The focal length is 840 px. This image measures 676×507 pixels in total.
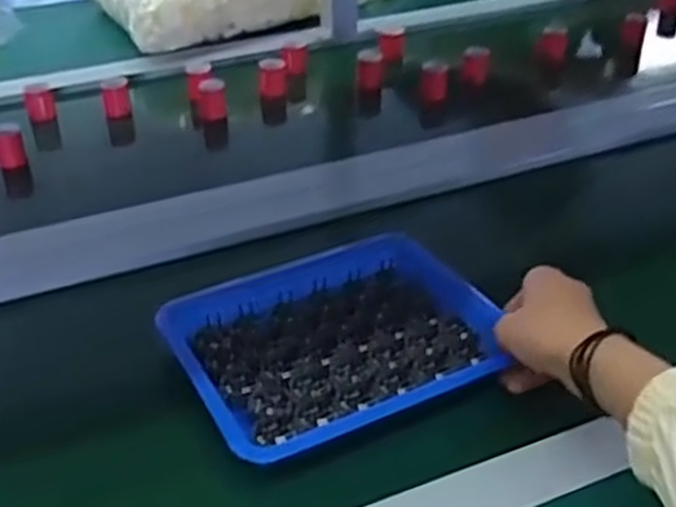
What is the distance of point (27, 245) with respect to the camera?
1.427 m

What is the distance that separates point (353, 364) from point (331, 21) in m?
0.637

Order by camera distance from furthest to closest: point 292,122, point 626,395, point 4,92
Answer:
1. point 292,122
2. point 4,92
3. point 626,395

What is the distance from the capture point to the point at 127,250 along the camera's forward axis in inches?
56.91

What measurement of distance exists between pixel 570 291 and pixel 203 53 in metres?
0.649

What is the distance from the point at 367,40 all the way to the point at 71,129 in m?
0.401

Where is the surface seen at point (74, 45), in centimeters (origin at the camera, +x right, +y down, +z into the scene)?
(-36.0, -28.3, 113.4)

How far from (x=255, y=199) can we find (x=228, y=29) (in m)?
0.345

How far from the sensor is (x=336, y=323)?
60.6cm

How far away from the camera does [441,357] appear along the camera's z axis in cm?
57.9

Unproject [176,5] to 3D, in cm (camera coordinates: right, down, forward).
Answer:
(-19.2, -29.5, 99.4)

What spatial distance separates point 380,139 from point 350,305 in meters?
0.627

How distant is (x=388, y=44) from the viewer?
105.5 cm

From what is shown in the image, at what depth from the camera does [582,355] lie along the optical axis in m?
0.466

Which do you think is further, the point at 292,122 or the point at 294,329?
the point at 292,122

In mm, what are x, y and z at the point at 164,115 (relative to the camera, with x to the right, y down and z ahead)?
(-219, -174, 1055)

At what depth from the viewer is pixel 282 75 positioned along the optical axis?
955 millimetres

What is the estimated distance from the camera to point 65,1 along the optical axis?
110.9 centimetres

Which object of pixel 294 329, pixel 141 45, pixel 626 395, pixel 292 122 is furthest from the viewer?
pixel 292 122

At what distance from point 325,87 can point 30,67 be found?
1.312ft

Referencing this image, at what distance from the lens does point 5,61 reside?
1101 mm

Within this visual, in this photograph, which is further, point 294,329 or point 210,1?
point 210,1

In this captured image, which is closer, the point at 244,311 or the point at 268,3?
the point at 244,311
